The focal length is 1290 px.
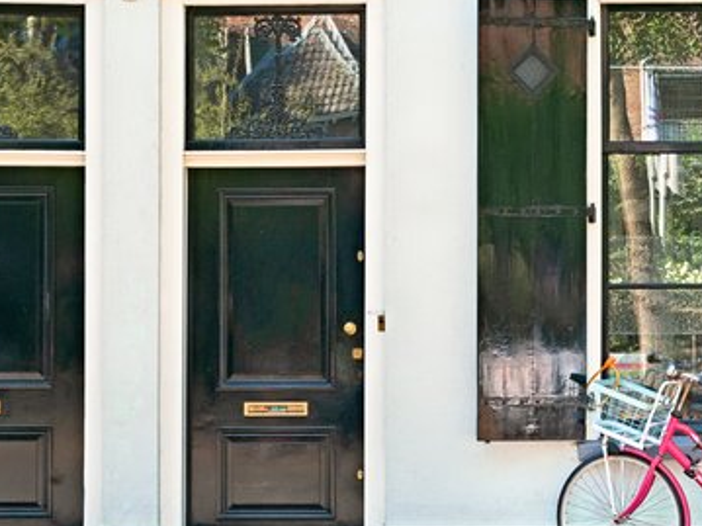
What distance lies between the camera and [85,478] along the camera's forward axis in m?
7.13

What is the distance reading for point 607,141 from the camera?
273 inches

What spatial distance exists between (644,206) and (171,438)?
9.41 ft

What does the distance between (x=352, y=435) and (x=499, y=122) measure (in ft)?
6.19

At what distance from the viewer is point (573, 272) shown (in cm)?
678

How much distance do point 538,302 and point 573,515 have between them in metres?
1.12

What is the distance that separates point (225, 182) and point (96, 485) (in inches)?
70.2

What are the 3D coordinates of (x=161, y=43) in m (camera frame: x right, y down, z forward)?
(-1.02, -1.18, 7.02)

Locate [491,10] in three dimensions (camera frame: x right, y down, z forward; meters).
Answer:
(0.74, -1.32, 6.73)

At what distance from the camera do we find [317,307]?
7.15m

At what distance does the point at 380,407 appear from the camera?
7.00m

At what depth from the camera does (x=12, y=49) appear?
720cm

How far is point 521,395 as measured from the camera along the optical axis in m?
6.76

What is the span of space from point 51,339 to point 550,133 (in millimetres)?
2937

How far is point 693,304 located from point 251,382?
2457 mm

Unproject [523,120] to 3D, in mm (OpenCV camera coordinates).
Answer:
(907, -752, 6762)

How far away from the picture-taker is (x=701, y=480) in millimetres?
6659

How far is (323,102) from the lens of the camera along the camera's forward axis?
280 inches
